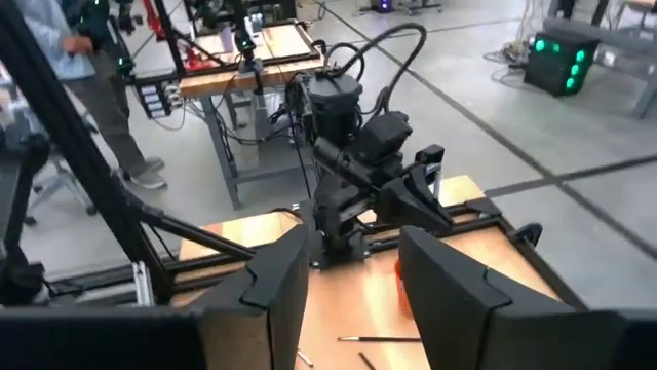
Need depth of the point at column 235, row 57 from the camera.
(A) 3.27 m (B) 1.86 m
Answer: B
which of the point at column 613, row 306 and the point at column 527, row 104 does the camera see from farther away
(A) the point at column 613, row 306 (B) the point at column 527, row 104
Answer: B
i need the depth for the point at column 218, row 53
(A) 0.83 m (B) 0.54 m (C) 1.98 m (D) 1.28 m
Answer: C
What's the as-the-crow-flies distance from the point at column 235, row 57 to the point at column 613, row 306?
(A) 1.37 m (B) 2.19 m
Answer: B
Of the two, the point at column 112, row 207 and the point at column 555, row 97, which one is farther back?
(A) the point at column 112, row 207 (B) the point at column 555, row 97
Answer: B
